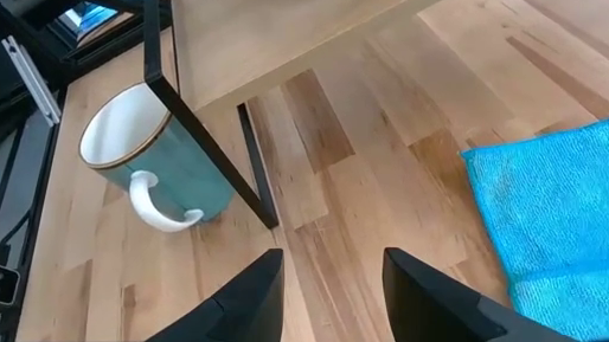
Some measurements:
How far are the fingers' ends from the turquoise cloth seen at (572, 187)? (Unit: cm)
=> approx. 24 centimetres
Please say if the teal mug is on the left or right of the tool.
=> left
How far away does the teal mug sit from the point where this was shot? (Unit: cm)
=> approx. 30 centimetres
